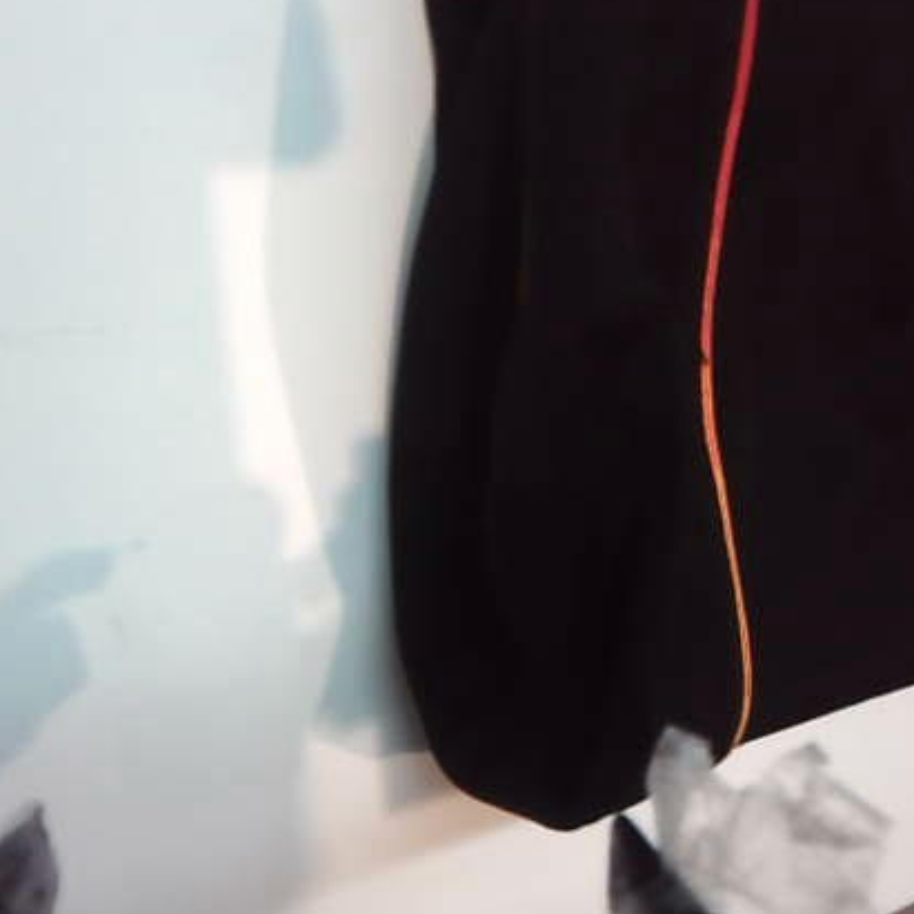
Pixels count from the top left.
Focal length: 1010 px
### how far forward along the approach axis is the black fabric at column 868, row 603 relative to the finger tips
~11.9 cm

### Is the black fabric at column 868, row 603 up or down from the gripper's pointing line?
down

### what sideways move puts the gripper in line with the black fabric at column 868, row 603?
right: 10.7 cm

